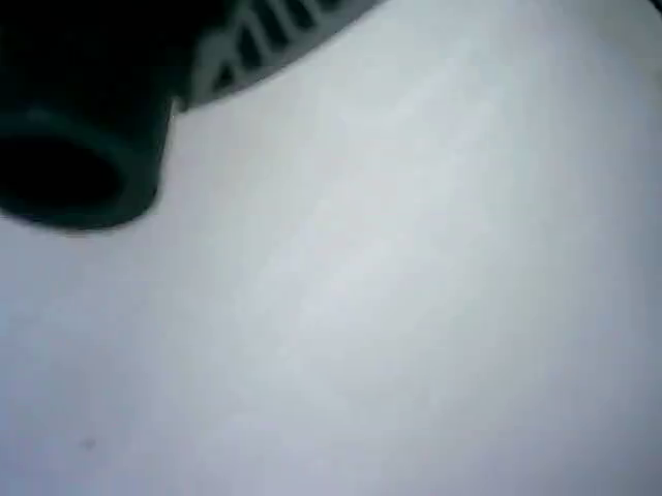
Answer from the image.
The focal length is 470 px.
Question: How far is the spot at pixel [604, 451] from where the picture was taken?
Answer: That's 22.5 cm.

